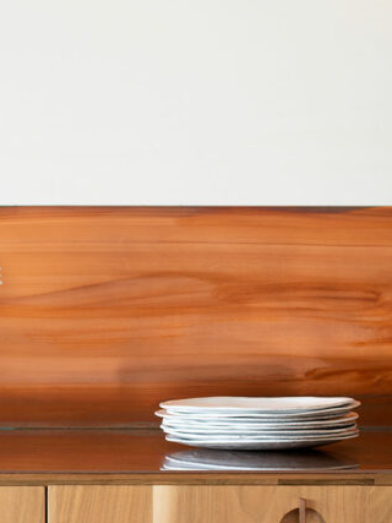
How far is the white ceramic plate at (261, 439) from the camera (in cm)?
147.6
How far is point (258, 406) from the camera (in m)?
1.504
